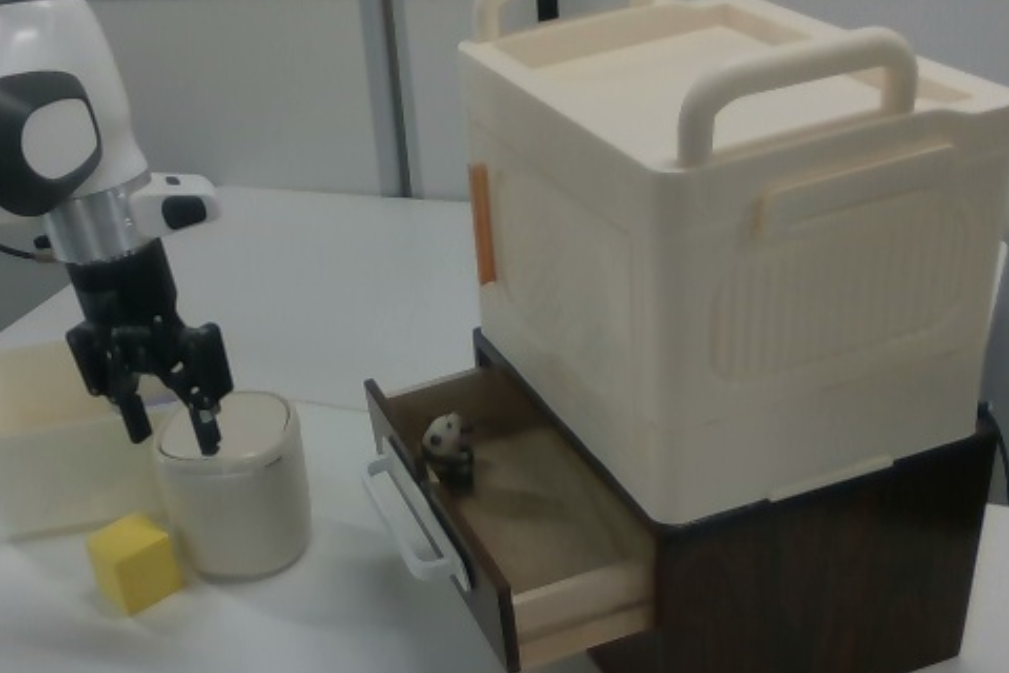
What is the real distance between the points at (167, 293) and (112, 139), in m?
0.122
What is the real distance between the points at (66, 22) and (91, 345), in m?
0.263
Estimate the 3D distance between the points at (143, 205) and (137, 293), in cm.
6.6
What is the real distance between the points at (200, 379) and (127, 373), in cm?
8.6
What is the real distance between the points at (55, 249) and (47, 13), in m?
0.167
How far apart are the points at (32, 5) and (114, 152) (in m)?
0.109
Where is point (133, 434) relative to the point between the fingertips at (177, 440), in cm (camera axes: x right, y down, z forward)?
-3.7, -0.5, 0.7
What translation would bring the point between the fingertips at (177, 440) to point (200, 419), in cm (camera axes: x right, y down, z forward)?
2.4, -1.5, -4.0
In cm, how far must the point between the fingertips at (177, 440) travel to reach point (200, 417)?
5.1
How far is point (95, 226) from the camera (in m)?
0.912
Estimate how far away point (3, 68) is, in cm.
82.0
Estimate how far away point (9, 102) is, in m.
0.803
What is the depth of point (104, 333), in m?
1.005
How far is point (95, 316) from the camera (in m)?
0.959
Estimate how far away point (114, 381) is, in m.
1.020
